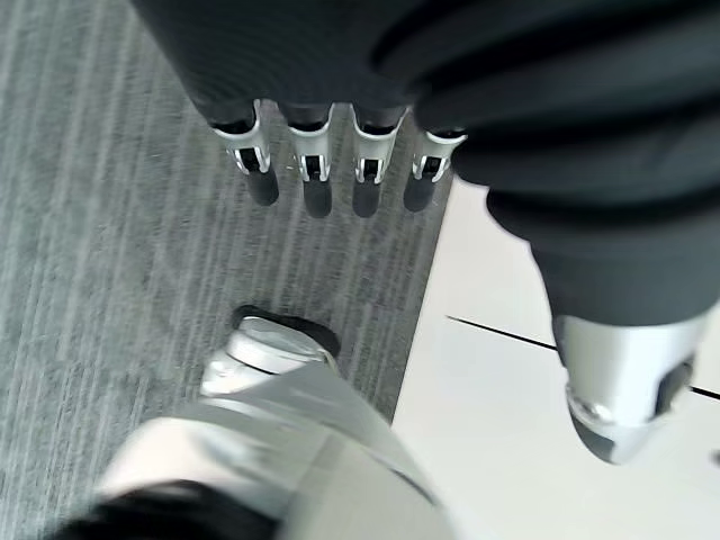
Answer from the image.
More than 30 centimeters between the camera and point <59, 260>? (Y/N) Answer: Y
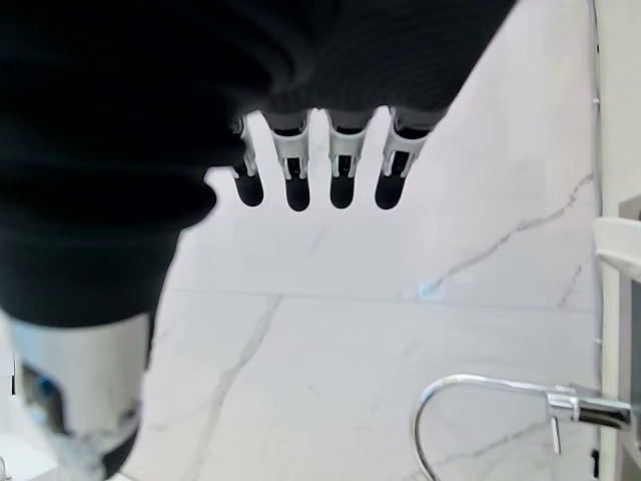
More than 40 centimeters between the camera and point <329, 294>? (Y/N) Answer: Y
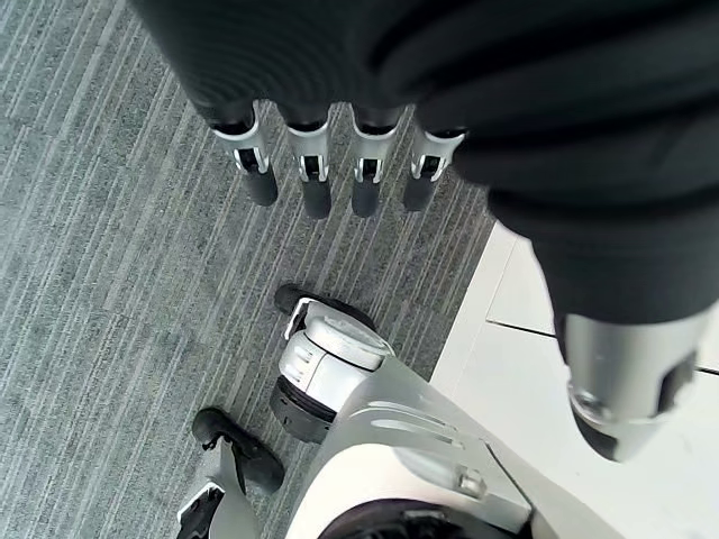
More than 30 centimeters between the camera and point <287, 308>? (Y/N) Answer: Y
